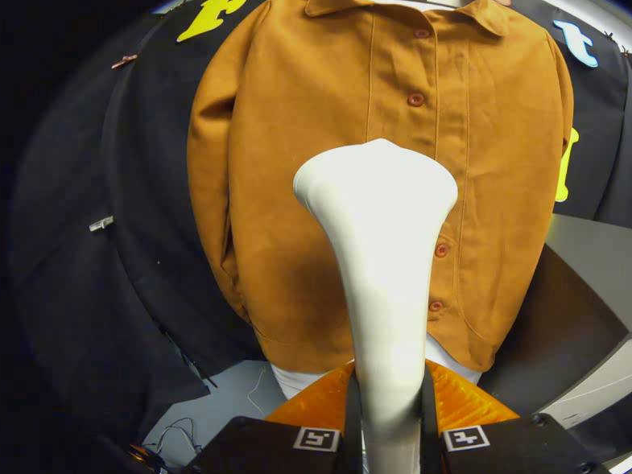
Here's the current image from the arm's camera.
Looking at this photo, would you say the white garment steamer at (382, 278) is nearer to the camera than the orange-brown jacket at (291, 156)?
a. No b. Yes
b
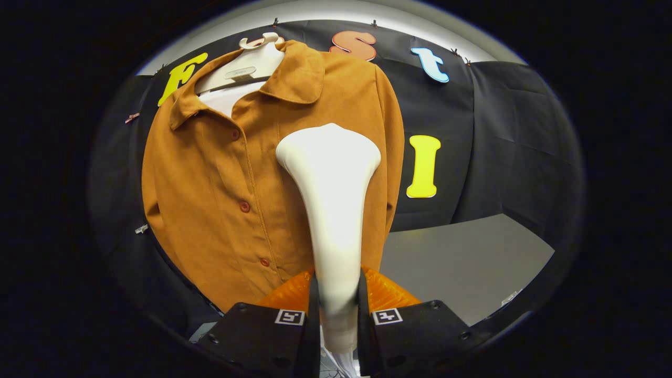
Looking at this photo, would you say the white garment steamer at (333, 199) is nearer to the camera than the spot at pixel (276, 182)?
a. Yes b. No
a
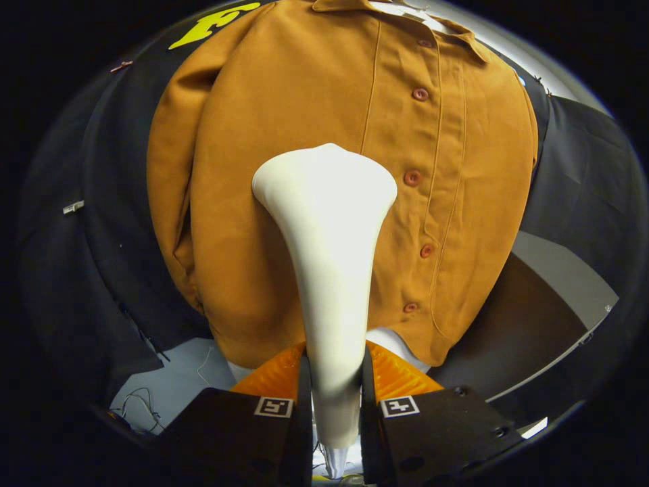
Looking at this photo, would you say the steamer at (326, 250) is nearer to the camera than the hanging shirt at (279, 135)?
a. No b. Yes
b
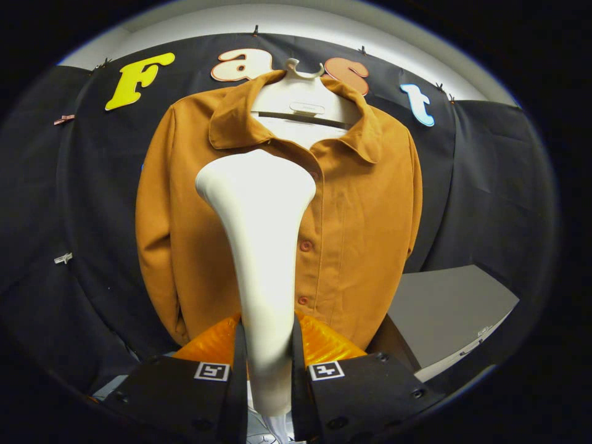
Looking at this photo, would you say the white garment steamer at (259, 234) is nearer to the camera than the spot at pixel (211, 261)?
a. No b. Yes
b
